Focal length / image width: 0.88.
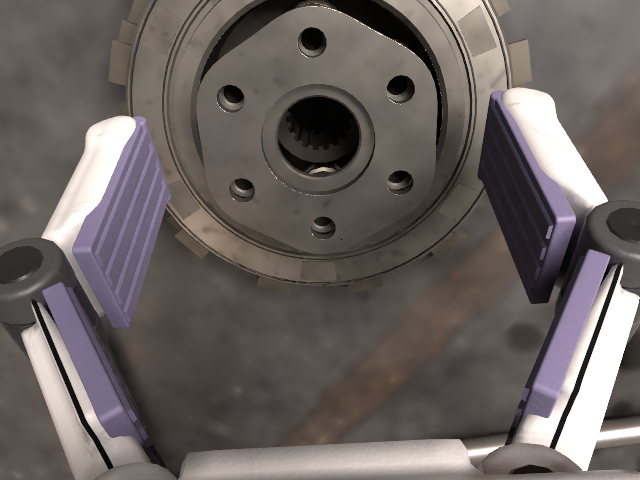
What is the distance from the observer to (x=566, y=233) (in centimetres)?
10.1

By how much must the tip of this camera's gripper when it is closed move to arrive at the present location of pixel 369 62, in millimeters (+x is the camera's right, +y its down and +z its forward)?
(11, -23, -3)

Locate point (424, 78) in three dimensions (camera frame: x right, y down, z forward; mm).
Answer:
(25, -38, 134)

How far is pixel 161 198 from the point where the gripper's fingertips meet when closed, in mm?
40

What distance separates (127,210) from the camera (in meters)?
0.120

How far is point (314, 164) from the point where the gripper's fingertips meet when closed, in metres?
0.043

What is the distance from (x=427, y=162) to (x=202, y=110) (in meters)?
0.057

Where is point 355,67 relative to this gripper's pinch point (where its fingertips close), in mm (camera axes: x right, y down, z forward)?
(8, -22, -2)

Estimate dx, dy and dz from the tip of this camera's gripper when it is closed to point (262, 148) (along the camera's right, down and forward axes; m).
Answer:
(-0.015, -0.004, 0.008)

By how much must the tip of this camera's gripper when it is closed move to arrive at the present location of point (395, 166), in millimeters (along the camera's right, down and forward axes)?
(19, 0, 8)

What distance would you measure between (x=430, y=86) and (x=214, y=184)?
59 millimetres

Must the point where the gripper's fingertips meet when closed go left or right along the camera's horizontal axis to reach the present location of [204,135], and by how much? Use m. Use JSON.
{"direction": "left", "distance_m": 0.029}

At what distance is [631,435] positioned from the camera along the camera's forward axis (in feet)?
0.750

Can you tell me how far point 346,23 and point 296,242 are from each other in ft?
0.186

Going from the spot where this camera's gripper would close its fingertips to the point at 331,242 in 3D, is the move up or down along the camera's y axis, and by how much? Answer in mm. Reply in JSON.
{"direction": "down", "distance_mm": 19}

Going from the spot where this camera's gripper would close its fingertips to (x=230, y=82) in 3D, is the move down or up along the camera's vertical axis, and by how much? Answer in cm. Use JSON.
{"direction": "up", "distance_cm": 1.9}

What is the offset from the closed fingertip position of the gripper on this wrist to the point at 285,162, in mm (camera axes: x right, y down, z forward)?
(-9, -1, 12)

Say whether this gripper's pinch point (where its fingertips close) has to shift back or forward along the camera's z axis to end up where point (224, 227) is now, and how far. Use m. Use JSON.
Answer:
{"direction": "forward", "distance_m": 0.038}

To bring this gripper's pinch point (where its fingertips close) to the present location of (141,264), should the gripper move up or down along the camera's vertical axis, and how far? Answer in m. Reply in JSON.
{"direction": "down", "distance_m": 0.024}

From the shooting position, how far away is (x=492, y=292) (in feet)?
0.699
